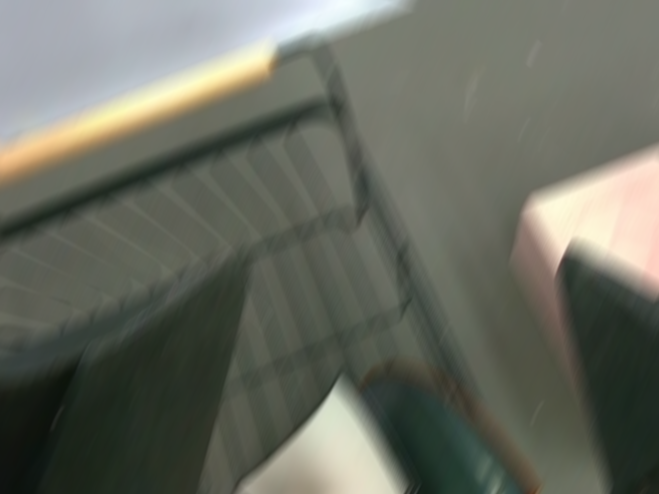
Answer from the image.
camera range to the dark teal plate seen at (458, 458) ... 9.9 in
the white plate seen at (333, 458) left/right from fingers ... Left by 1.3 in
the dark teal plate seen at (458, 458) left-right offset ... Right by 1.1 in
